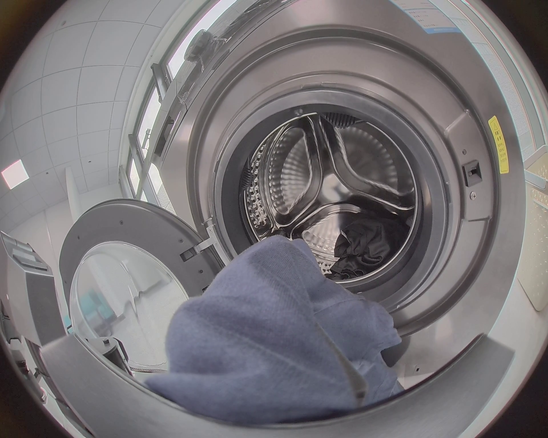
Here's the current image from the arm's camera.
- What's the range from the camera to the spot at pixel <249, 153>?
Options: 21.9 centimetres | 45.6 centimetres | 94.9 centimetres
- 21.9 centimetres
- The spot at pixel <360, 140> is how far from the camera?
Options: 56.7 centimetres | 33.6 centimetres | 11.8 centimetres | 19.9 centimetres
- 33.6 centimetres
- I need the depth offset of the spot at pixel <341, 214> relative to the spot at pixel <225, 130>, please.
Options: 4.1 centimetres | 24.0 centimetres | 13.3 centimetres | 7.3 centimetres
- 24.0 centimetres
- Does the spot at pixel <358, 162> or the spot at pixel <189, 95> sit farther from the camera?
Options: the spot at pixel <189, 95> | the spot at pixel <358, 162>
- the spot at pixel <358, 162>
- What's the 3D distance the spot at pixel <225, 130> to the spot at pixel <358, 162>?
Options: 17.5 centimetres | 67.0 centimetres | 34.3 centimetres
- 34.3 centimetres
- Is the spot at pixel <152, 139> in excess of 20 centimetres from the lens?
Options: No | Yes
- Yes
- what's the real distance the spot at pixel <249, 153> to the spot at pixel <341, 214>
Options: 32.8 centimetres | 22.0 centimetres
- 32.8 centimetres
